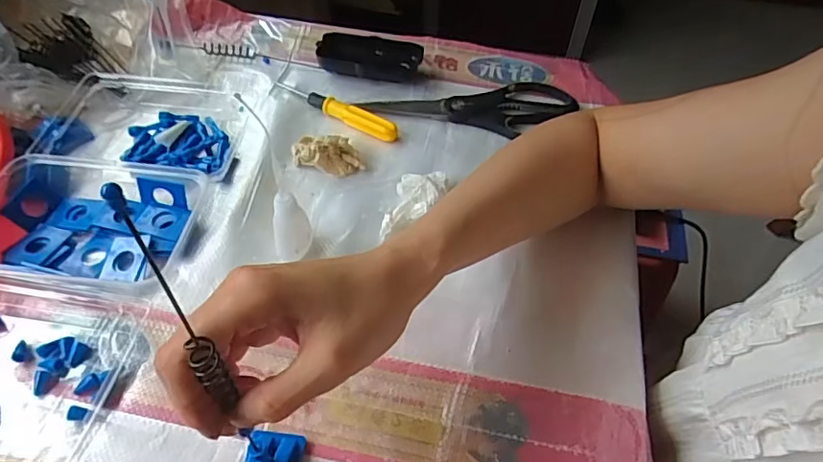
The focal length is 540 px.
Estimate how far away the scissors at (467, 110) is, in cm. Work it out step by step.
Opposite edges: (355, 104), (579, 107)
Physical span parallel to the image plane ≈ 22.3 cm
Span in the image = √((579 - 355)² + (107 - 104)²) = 224 px
Depth = focal length × physical span / span in the image = 540 × 22.3 / 224 = 53.8 cm
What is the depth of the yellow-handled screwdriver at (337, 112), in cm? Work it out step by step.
Opposite edges: (276, 83), (398, 136)
Physical span parallel to the image plane ≈ 13.2 cm
Span in the image = √((398 - 276)² + (136 - 83)²) = 133 px
Depth = focal length × physical span / span in the image = 540 × 13.2 / 133 = 53.6 cm
